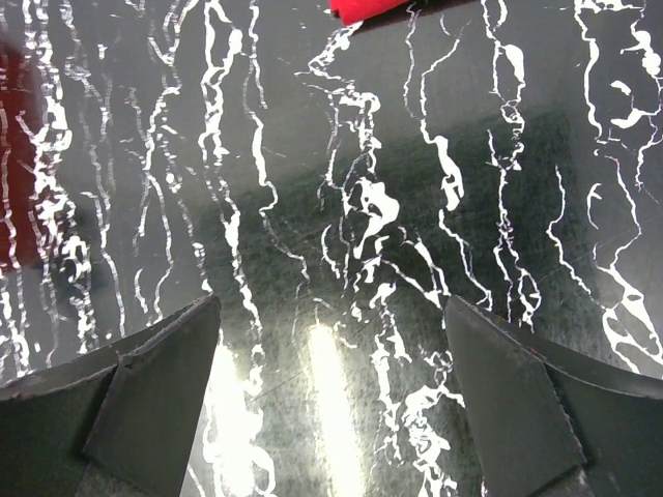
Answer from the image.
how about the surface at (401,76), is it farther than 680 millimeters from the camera no
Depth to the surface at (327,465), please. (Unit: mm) 301 millimeters
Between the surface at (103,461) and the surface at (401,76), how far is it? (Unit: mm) 288 millimeters
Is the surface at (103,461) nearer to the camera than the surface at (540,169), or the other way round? the surface at (103,461)
